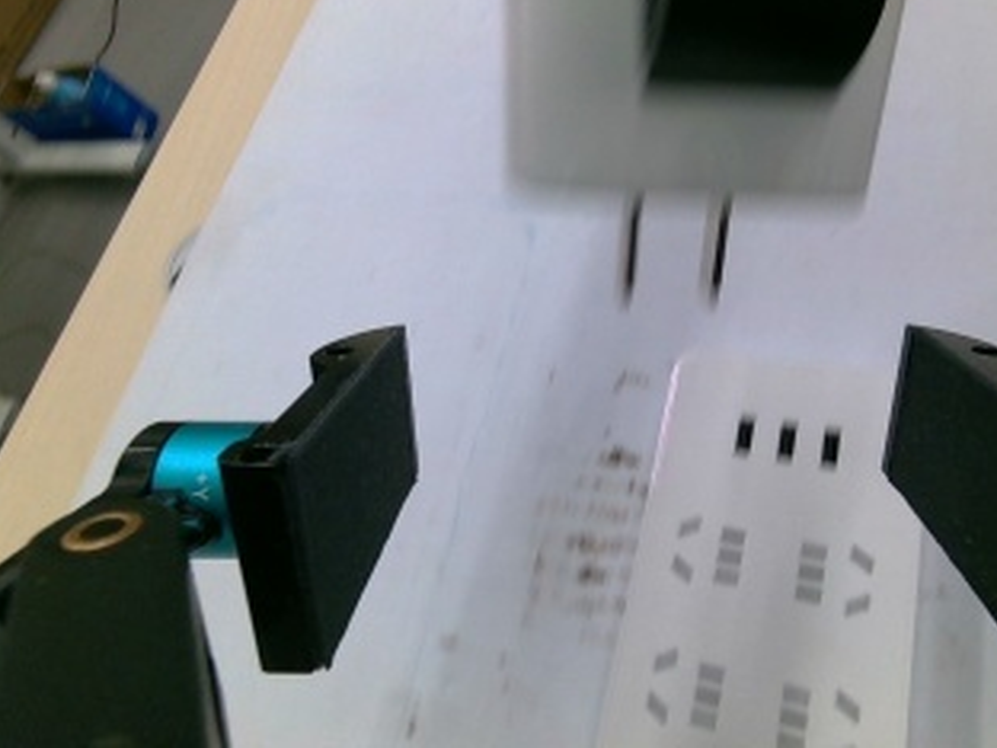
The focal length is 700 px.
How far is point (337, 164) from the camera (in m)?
0.377
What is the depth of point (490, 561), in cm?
27.0
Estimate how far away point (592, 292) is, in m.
0.305
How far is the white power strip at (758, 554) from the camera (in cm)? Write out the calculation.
Actual size ≈ 8.6 cm
Edge pixels: (639, 544), (919, 569)
Apparent size = √((919 - 639)² + (569 - 544)²) = 281 px
Depth = focal length × actual size / apparent size = 700 × 8.6 / 281 = 21.4 cm
